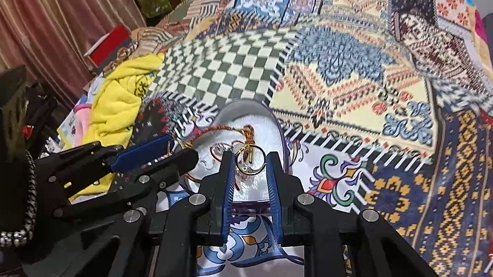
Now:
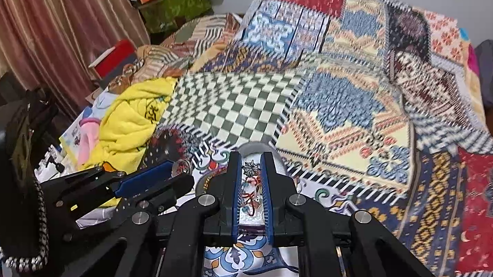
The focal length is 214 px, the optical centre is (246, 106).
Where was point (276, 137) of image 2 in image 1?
[270, 96]
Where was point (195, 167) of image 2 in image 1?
[178, 137]
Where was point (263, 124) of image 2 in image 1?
[255, 82]
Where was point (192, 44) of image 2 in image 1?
[187, 23]
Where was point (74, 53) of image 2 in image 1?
[70, 45]
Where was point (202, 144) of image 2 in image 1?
[186, 111]
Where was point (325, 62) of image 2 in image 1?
[324, 20]
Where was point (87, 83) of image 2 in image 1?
[84, 73]
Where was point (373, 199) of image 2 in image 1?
[393, 166]
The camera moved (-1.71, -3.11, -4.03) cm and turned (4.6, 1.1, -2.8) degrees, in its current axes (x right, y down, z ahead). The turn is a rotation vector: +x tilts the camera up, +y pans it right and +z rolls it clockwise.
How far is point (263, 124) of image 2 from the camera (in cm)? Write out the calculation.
In image 1: (255, 82)
Lens distortion: small
With the camera's turn undone = (255, 82) rotated by (-4.6, -1.1, 2.8) degrees = (252, 100)
Shift in y = 100 - 124 = -24 px
Pixels from centre = 100 - 106 = -6 px
Depth = (focal length * move down - pixels from centre * move ahead) / shift = (214 * (-3.11) - (-6) * (-4.03)) / (-24) = (-665.54 - 24.18) / (-24) = -689.72 / (-24) = 28.7 cm
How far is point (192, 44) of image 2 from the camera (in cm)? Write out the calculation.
In image 1: (187, 23)
Lens distortion: too large to triangulate
Depth by eye: about 98.1 cm
